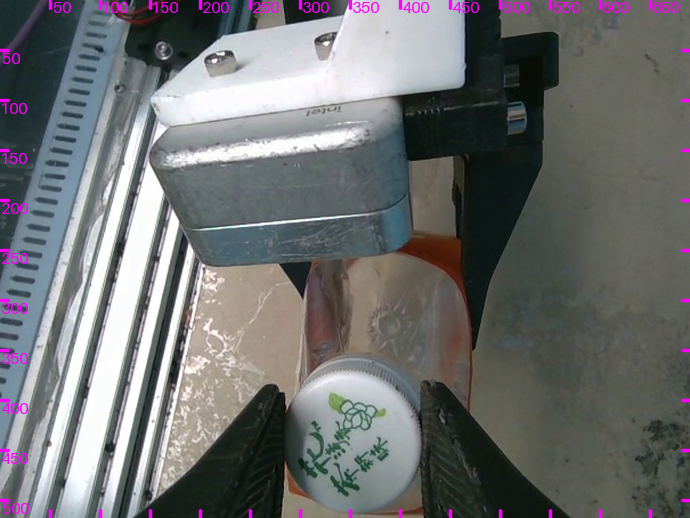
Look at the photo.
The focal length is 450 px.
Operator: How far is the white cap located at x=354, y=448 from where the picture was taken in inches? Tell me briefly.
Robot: About 3.5 inches from the camera.
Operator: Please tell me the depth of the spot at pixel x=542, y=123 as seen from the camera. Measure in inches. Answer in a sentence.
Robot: The spot at pixel x=542, y=123 sits about 4.7 inches away.
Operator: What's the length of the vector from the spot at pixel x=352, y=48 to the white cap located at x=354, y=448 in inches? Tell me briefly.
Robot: Roughly 2.9 inches in a straight line.
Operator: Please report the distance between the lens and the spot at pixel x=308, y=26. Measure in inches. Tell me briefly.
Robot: About 3.5 inches from the camera.
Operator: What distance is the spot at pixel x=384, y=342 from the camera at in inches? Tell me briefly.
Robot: Roughly 5.7 inches from the viewpoint.
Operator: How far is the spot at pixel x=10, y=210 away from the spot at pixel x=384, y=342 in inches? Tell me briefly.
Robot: Somewhere around 14.3 inches.
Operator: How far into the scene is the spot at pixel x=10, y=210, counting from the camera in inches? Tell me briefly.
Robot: Looks like 14.2 inches.
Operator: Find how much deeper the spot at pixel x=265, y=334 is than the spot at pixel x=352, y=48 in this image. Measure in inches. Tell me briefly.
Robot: 11.5 inches.
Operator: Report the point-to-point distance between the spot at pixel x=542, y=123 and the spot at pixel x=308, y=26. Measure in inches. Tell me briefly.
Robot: ~2.7 inches
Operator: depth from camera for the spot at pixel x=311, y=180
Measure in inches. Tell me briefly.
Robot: Somewhere near 2.6 inches.
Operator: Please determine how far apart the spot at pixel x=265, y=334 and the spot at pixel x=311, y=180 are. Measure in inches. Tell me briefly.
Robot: About 12.0 inches, straight-line.
